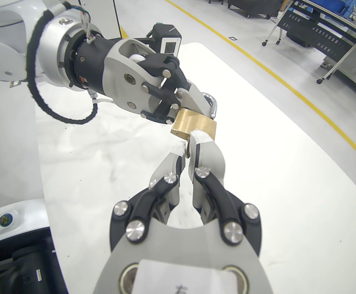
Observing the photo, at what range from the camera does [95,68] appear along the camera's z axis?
0.123 meters

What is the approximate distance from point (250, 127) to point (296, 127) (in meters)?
0.139

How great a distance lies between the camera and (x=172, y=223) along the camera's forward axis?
0.725ft

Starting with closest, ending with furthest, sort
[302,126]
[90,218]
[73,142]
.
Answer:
[90,218]
[73,142]
[302,126]

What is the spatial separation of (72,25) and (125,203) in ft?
0.549

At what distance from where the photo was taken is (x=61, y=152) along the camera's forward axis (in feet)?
0.914

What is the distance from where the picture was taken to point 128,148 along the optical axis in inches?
11.48

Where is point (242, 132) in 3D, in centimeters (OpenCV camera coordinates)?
(15.7, -2.3, 33.0)

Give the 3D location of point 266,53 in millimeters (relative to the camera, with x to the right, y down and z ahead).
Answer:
(1423, -1453, 2097)

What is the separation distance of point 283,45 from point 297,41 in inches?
23.16

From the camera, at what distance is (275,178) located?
0.276 m

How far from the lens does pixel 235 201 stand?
3.04 inches

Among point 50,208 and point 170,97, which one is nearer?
point 170,97

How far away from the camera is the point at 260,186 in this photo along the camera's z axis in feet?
0.870

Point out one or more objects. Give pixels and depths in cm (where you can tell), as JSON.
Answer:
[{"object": "key", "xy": [188, 150]}, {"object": "counter", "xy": [278, 173], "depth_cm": 28.2}, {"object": "brass lock", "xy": [194, 125], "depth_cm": 14.0}]

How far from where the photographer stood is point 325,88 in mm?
1741

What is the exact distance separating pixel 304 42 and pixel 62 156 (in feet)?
13.491

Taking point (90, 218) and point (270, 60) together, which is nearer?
point (90, 218)
